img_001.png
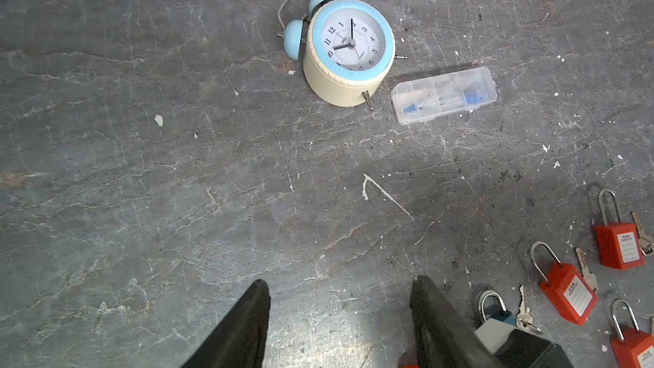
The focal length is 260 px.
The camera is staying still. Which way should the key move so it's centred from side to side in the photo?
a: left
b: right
a
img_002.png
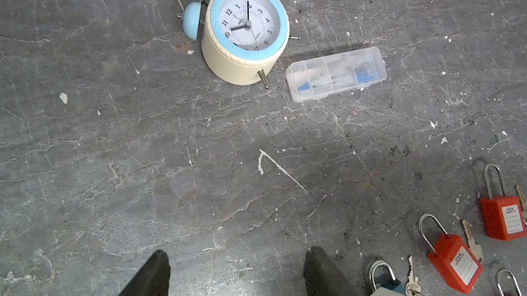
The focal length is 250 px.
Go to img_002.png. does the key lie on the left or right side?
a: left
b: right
b
